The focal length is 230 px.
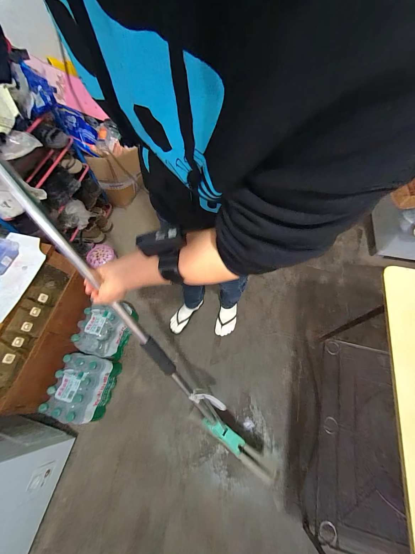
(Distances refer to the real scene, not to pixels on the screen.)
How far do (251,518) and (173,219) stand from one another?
3.597ft

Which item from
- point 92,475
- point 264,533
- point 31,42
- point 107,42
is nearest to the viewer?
point 107,42

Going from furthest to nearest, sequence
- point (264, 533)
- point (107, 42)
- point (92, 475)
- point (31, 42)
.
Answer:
point (31, 42) > point (92, 475) > point (264, 533) > point (107, 42)

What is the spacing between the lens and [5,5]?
3.053 ft

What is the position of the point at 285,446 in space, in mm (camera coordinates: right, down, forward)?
(317, 687, 925)

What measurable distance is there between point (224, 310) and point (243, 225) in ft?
3.221

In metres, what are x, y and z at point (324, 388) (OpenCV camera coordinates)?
(0.500, 0.476, 0.972)

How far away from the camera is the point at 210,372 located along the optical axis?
1.069 m

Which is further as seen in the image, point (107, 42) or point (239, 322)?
point (239, 322)

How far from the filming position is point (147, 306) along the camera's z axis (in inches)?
47.68

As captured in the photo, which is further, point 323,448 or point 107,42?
point 323,448

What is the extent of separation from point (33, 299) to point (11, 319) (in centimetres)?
8.6

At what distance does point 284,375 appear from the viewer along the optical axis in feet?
3.454

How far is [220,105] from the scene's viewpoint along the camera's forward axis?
0.154 metres

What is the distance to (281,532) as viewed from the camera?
816 mm

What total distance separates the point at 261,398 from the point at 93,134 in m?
1.567

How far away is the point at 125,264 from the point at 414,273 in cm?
66.1

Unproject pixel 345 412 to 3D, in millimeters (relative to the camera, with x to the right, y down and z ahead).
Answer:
(544, 532, 897)

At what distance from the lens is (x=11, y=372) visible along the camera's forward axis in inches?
29.16

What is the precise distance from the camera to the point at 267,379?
1051mm

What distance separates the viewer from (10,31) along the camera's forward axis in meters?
0.942
